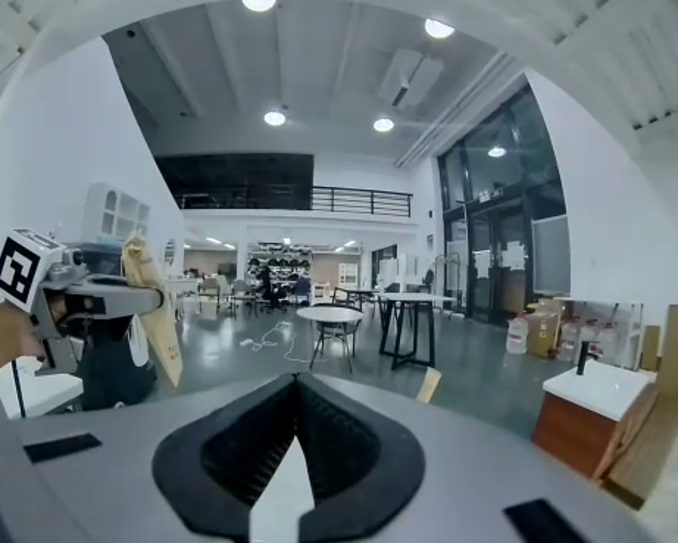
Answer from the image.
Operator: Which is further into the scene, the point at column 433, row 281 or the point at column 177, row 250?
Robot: the point at column 433, row 281
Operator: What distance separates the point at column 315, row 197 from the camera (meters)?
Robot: approx. 6.69 m
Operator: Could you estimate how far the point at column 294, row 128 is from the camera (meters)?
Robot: approx. 6.19 m
